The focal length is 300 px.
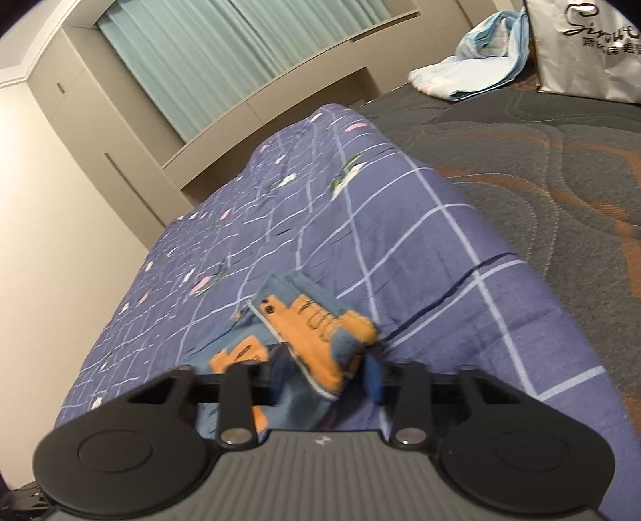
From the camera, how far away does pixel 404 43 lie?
121.7cm

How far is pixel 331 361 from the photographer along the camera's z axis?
128 mm

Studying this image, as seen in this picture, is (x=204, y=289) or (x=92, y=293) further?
(x=92, y=293)

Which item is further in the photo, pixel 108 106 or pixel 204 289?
pixel 108 106

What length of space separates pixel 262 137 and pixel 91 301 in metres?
1.44

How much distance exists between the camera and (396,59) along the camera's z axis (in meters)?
1.28

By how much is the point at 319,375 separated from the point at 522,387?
0.09 m

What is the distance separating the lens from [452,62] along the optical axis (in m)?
0.67

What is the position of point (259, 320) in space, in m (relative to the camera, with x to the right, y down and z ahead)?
(-0.049, 0.031, 0.216)

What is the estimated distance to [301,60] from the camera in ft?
5.30

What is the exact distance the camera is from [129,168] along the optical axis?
1.56 meters

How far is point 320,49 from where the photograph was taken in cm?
156.9

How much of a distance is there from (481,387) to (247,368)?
72 mm

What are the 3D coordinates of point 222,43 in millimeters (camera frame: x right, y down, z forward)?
(-713, -1651, 1499)

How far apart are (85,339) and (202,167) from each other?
124.2 centimetres

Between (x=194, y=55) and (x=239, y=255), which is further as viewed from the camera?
(x=194, y=55)

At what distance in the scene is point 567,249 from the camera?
15.1cm

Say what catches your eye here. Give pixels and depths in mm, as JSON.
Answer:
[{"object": "pants", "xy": [316, 321], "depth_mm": 172}]
